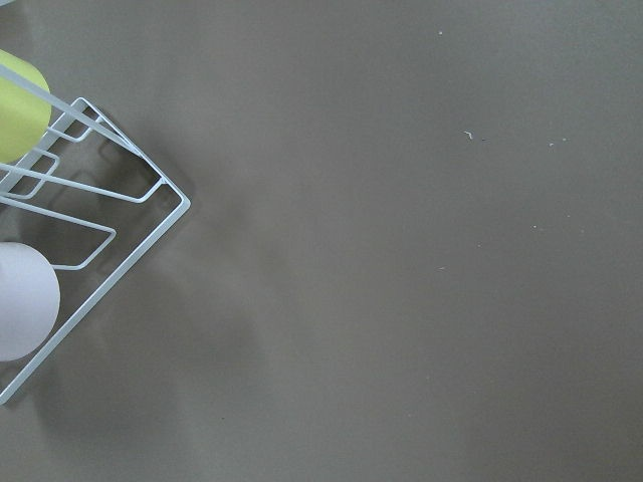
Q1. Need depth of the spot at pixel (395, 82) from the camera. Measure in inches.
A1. Estimated at 14.4 inches.

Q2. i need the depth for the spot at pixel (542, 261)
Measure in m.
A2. Somewhere near 0.339 meters.

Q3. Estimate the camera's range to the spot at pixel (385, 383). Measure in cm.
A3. The spot at pixel (385, 383) sits about 34.2 centimeters away.

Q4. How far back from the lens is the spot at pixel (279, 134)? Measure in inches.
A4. It's roughly 14.7 inches from the lens.

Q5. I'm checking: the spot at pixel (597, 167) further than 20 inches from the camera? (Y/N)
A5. N

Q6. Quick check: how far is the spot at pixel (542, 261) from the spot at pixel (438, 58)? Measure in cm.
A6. That's roughly 17.4 centimeters.

